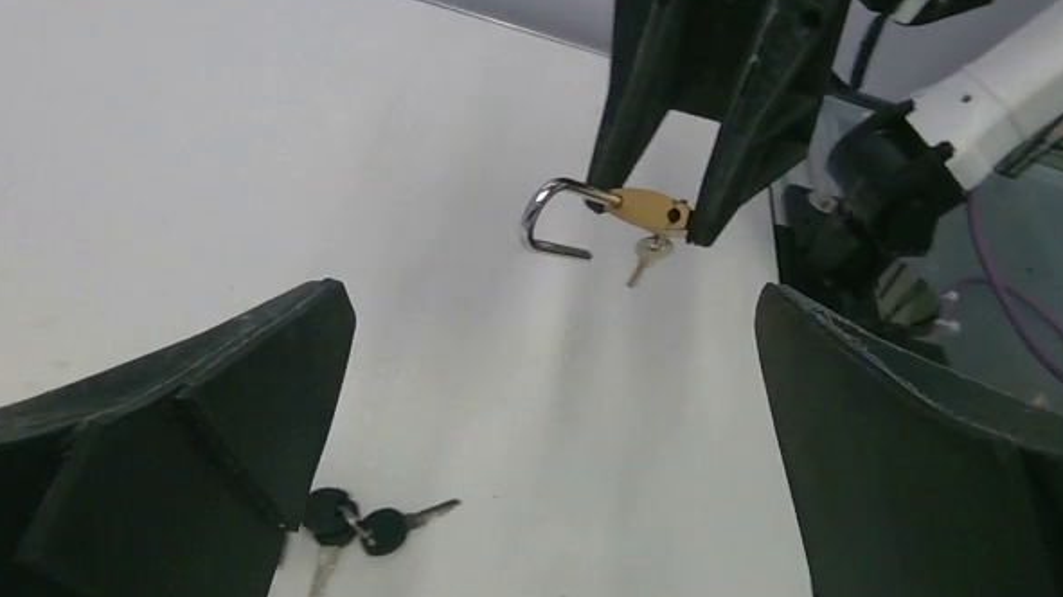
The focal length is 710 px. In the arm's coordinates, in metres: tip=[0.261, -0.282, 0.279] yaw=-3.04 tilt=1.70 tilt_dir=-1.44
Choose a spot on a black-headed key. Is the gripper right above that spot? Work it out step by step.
Black-headed key: at (387, 525)
Spot straight below the gripper: below the picture
Gap right in the picture: about -0.026 m
Gap up in the picture: about 0.055 m
Picture right, in the arm's axes = (cos(yaw), sin(yaw)) = (cos(-3.04), sin(-3.04)) = (-0.995, -0.101)
Picture up, in the arm's axes = (-sin(yaw), cos(yaw)) = (0.101, -0.995)
Move = gap right * picture right + gap up * picture up = -0.026 * (-0.995, -0.101) + 0.055 * (0.101, -0.995) = (0.031, -0.052) m
New position = tip + move = (0.261, -0.282) + (0.031, -0.052) = (0.292, -0.334) m
Distance to move = sqrt(0.031^2 + (-0.052)^2) = 0.061 m
Lined up (within 0.02 m)? 0.061 >= 0.02, so no
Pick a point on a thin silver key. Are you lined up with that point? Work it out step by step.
Thin silver key: at (655, 247)
Spot straight below the gripper: below the picture
Gap right in the picture: about 0.051 m
Gap up in the picture: about 0.082 m
Picture right, in the arm's axes = (cos(yaw), sin(yaw)) = (cos(-3.04), sin(-3.04)) = (-0.995, -0.101)
Picture up, in the arm's axes = (-sin(yaw), cos(yaw)) = (0.101, -0.995)
Move = gap right * picture right + gap up * picture up = 0.051 * (-0.995, -0.101) + 0.082 * (0.101, -0.995) = (-0.042, -0.087) m
New position = tip + move = (0.261, -0.282) + (-0.042, -0.087) = (0.219, -0.369) m
Distance to move = sqrt((-0.042)^2 + (-0.087)^2) = 0.097 m
Lined up (within 0.02 m)? 0.097 >= 0.02, so no
